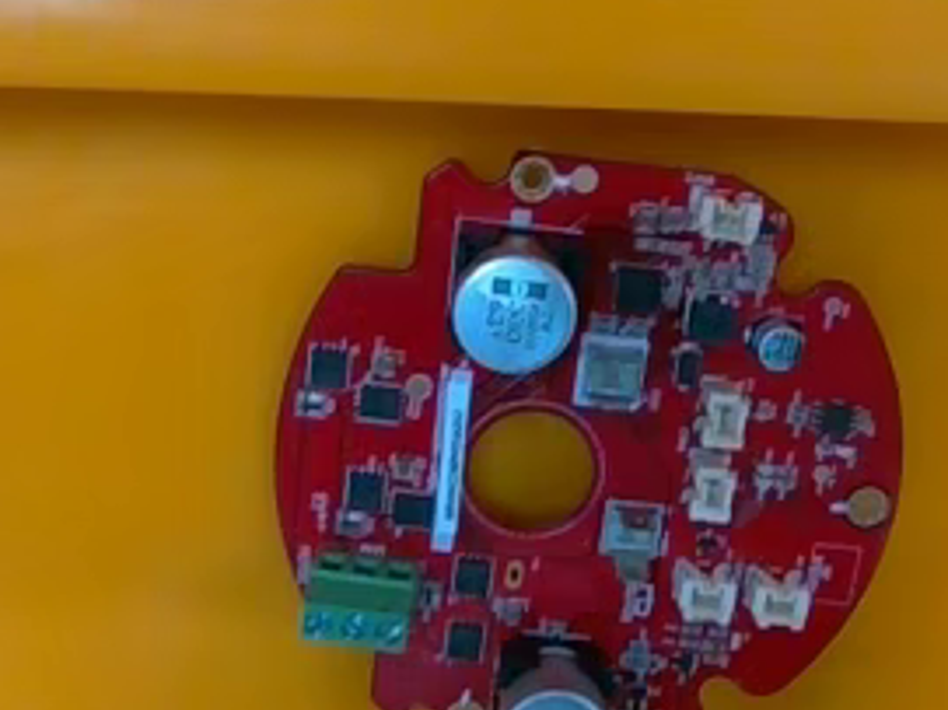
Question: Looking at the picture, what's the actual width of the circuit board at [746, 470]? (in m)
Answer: Approximately 0.086 m.

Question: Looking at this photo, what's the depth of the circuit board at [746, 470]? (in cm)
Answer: 20.1 cm or so.

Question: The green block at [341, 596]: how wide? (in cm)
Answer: About 1.6 cm, judging by the image.

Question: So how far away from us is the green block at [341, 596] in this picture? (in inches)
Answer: 7.6 in.

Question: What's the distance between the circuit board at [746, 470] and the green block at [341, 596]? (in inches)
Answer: About 2.4 in.

